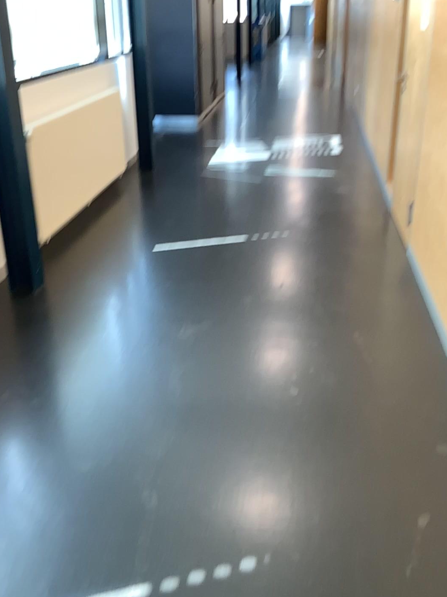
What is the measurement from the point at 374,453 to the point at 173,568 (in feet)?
2.99

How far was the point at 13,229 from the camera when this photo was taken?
13.1 ft

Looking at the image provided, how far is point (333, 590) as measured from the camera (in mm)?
1955

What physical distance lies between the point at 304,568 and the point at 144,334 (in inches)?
67.2

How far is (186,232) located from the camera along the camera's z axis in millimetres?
4993

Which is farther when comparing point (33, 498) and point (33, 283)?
point (33, 283)

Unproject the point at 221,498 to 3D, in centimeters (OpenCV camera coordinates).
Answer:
(-1, 68, 234)

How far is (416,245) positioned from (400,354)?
1.09 m

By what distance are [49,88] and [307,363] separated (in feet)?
9.56

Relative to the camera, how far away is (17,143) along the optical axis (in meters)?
3.91

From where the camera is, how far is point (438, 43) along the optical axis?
3664mm

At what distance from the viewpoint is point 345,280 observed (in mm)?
4149

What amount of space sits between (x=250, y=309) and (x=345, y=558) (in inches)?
73.3

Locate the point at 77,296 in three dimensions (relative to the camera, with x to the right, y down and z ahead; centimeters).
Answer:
(-85, -1, 397)

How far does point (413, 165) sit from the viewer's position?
4322mm

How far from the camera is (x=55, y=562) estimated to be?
2.07 meters

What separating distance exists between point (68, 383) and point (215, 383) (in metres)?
0.66

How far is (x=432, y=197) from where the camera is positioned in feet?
12.2

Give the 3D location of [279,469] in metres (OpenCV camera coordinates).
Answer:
(0.20, 0.62, 2.48)
